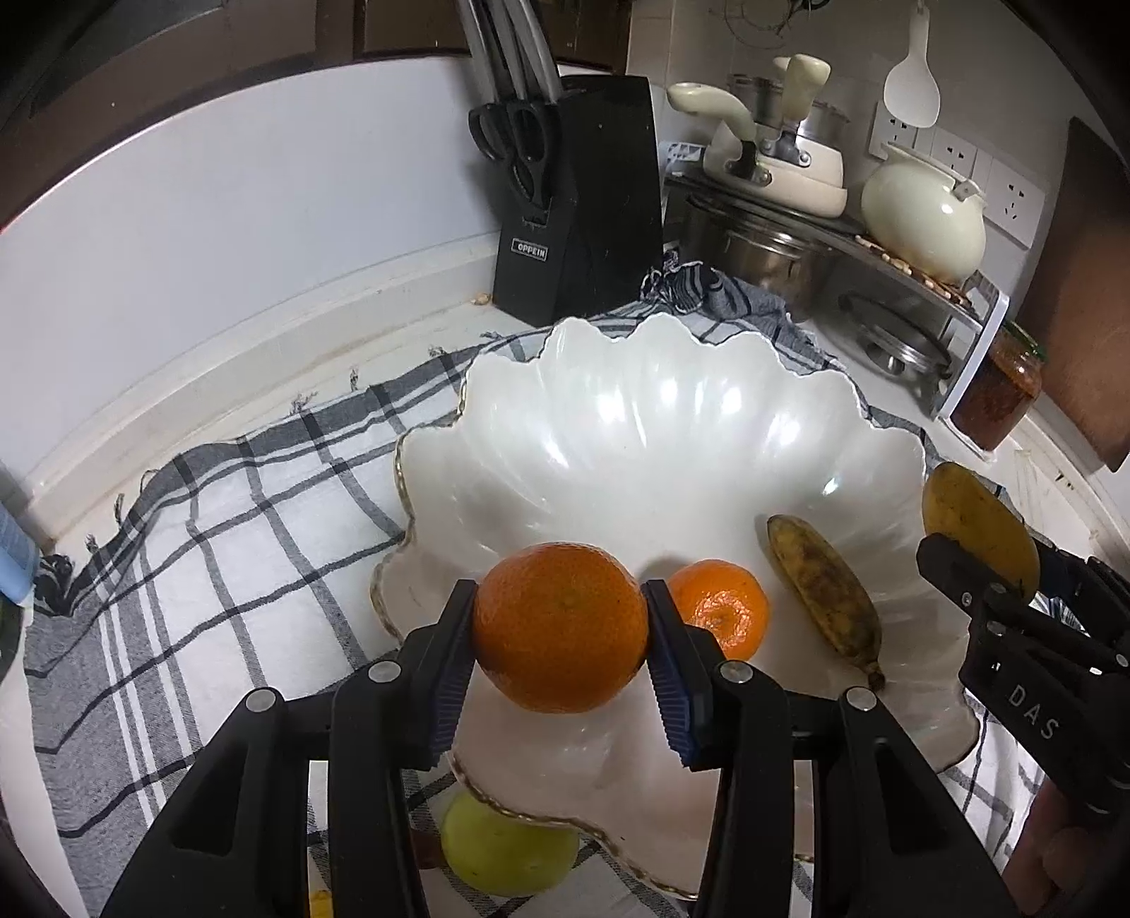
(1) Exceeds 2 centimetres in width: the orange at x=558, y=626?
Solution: yes
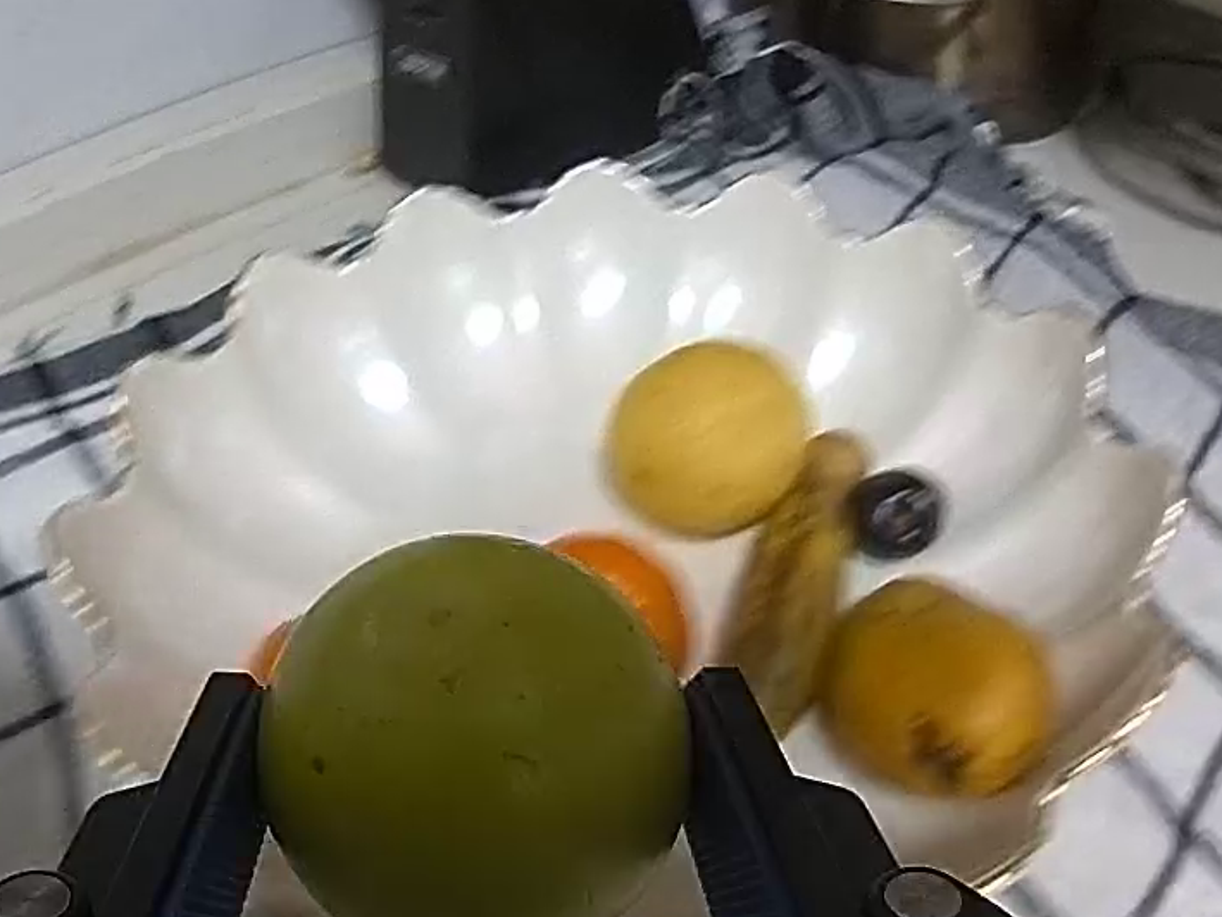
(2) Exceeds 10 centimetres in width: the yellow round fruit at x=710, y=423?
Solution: no
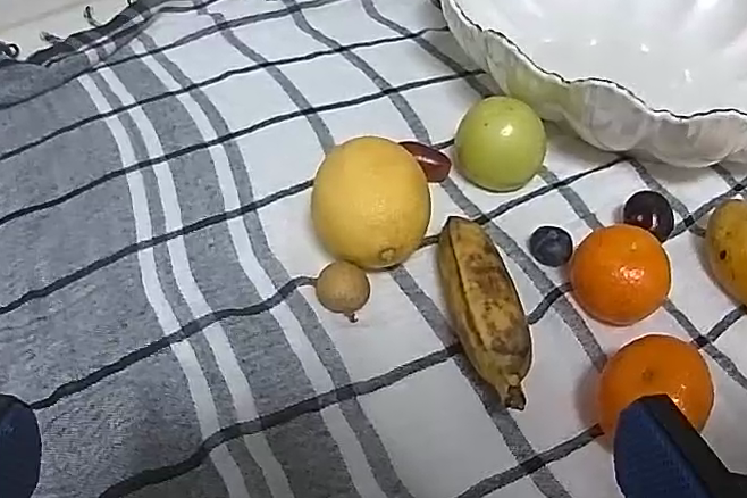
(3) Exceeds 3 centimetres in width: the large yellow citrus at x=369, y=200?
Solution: yes
